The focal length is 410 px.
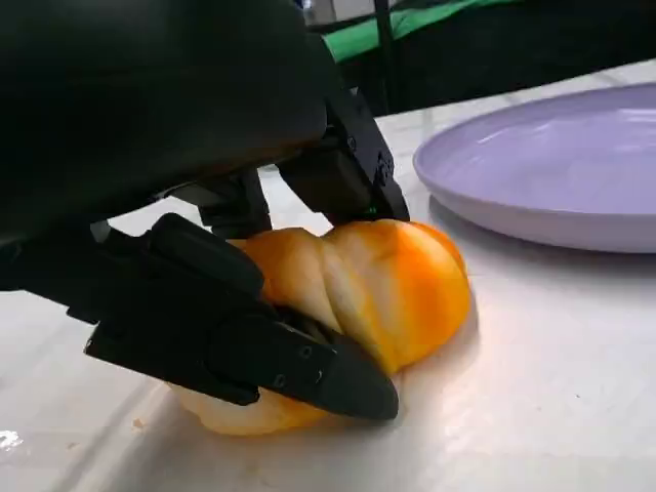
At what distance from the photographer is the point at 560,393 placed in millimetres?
120

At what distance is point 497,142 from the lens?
304 mm

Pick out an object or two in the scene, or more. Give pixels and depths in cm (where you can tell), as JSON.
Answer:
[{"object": "bread", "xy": [384, 287], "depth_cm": 12.6}, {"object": "plate", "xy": [552, 174]}]

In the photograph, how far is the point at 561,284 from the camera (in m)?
0.16

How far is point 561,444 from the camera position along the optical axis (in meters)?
0.11

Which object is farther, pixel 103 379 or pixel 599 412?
pixel 103 379

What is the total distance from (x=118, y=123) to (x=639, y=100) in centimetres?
36.2

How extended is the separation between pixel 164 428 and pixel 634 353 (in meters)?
0.16

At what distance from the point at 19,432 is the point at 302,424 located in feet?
0.40

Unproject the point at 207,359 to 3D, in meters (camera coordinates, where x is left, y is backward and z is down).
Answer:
(0.028, -0.089, 0.025)

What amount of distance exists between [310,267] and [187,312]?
0.04 metres

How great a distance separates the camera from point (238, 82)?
7.0 centimetres

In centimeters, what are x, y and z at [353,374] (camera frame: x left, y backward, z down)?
(-0.5, -10.6, 3.3)

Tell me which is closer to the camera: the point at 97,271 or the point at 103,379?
the point at 97,271

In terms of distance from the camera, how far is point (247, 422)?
0.404 feet

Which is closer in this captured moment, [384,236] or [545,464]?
[545,464]

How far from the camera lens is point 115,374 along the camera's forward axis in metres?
0.18

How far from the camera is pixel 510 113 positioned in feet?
1.03
